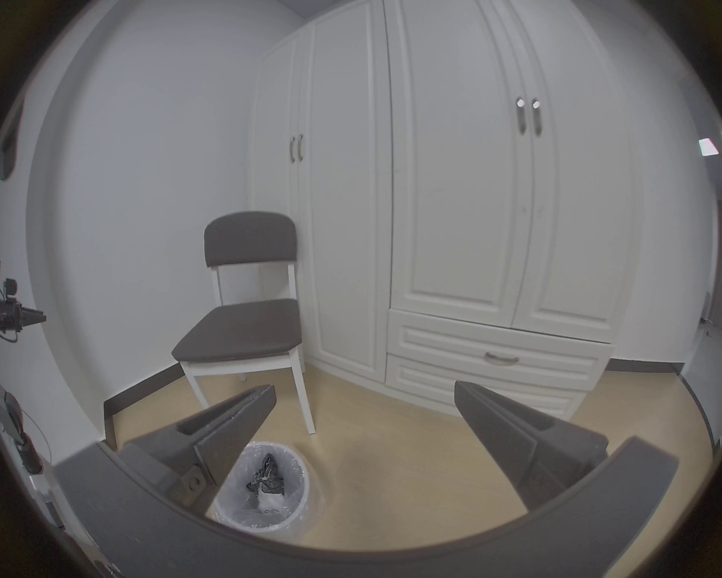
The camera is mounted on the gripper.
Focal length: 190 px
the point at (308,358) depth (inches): 40
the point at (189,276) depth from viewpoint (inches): 33
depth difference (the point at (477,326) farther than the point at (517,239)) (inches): 4
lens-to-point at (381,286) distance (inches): 26
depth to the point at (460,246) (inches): 20
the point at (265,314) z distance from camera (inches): 25
